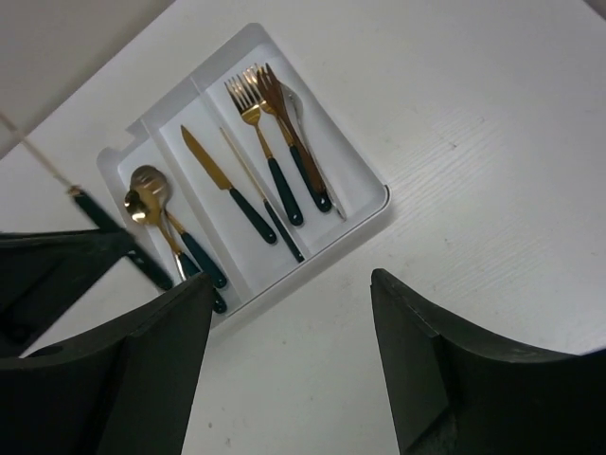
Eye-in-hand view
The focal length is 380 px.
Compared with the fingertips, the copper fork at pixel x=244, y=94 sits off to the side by 0.064 m left.
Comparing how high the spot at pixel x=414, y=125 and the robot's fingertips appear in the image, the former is higher.
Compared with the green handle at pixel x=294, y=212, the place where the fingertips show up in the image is lower.
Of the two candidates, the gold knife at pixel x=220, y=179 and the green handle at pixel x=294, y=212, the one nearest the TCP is the green handle.
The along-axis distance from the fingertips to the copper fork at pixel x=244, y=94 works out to 0.323 m.
